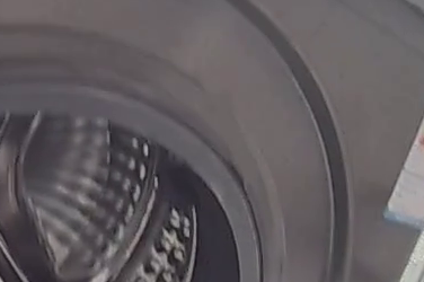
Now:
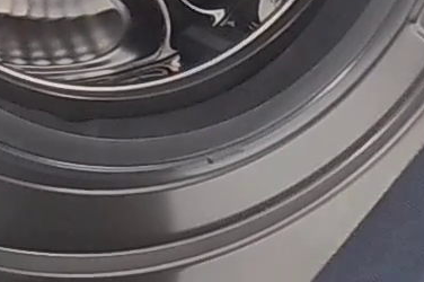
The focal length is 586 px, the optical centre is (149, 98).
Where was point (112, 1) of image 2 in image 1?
out of view
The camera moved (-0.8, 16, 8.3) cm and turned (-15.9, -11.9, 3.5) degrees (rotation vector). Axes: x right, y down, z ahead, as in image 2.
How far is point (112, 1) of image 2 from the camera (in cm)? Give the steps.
In image 1: out of view, so can't triangulate
Estimated depth ≈ 58.9 cm
